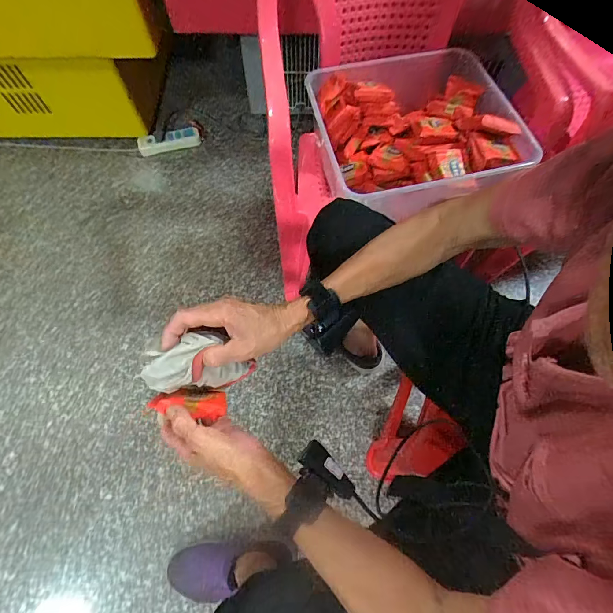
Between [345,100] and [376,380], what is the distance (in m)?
0.61

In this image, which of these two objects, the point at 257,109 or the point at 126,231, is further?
the point at 257,109

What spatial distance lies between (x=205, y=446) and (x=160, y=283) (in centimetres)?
69.4

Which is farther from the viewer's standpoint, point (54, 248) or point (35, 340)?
point (54, 248)

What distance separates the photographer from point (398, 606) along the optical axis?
0.29m

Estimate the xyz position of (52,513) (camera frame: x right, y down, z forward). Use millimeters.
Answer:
(-550, 448, 753)

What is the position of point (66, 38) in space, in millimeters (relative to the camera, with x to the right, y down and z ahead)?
(-622, -697, 903)

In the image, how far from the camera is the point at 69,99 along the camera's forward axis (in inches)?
40.07

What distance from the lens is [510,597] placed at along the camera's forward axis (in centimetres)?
21.8

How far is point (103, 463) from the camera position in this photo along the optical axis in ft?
2.59

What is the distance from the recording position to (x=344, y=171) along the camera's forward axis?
2.254ft

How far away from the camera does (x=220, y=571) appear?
666mm

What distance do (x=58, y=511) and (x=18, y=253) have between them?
27.92 inches

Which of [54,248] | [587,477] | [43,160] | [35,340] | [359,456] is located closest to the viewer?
[587,477]

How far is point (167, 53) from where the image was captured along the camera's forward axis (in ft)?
3.10

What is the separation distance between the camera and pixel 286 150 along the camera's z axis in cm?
56.4

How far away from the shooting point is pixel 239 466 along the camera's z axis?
0.37 m

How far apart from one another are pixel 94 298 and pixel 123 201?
331 millimetres

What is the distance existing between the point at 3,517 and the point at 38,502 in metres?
0.08

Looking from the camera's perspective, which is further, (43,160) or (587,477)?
(43,160)

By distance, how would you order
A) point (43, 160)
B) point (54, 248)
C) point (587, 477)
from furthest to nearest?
point (43, 160)
point (54, 248)
point (587, 477)

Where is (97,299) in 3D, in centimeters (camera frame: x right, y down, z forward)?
(-56.6, -2.0, 94.4)

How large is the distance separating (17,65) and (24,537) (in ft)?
3.75
